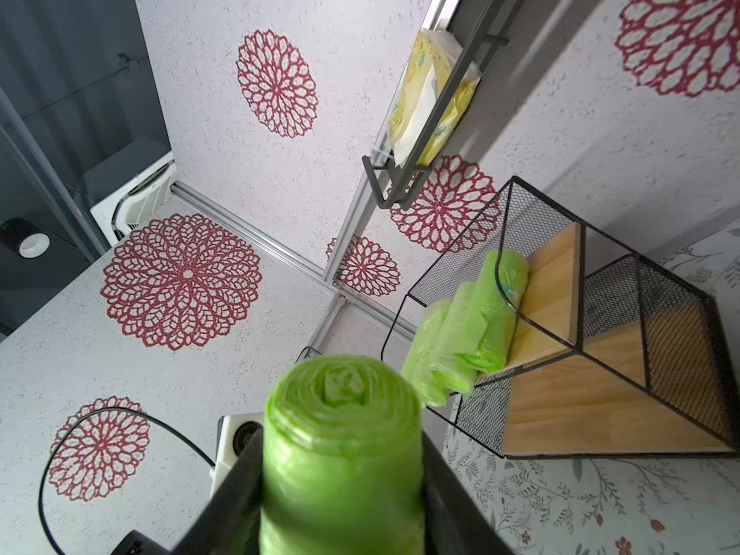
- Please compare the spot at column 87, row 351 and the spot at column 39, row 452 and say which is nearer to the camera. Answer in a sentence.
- Comparing the spot at column 87, row 351 with the spot at column 39, row 452, the nearer to the camera is the spot at column 39, row 452.
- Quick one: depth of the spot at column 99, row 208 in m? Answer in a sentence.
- The picture puts the spot at column 99, row 208 at a depth of 2.050 metres.
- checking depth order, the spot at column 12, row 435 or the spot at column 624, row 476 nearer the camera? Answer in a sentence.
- Of the spot at column 12, row 435 and the spot at column 624, row 476, the shallower in depth is the spot at column 624, row 476.
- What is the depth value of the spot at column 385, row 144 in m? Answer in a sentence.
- The depth of the spot at column 385, row 144 is 0.501 metres.
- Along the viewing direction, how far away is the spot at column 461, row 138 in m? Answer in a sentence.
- Seen from the camera, the spot at column 461, row 138 lies at a depth of 0.509 metres.
